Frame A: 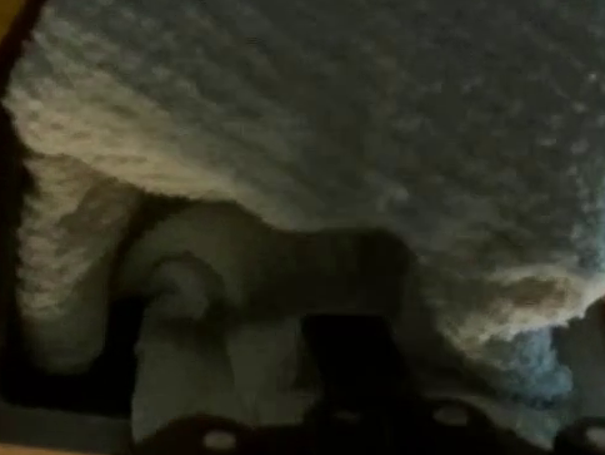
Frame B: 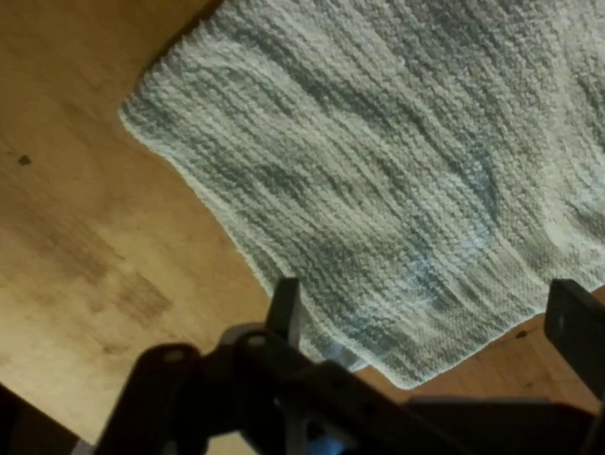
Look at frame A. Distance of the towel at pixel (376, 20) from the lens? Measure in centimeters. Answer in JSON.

{"estimate_cm": 13.7}

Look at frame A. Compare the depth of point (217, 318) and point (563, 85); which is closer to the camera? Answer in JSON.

{"estimate": "point (563, 85)"}

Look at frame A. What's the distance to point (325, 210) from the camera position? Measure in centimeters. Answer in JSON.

{"estimate_cm": 14.4}

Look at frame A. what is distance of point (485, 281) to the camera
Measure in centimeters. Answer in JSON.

{"estimate_cm": 14.7}

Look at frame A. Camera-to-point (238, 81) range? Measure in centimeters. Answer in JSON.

{"estimate_cm": 13.6}

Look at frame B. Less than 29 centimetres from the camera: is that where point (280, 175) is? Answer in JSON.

{"estimate": true}

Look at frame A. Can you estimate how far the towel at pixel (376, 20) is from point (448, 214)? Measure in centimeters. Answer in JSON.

{"estimate_cm": 3.1}

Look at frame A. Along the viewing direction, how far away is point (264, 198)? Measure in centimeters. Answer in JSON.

{"estimate_cm": 14.3}

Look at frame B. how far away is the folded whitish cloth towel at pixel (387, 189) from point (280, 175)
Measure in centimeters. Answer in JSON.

{"estimate_cm": 4.8}

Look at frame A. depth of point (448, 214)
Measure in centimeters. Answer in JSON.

{"estimate_cm": 14.3}

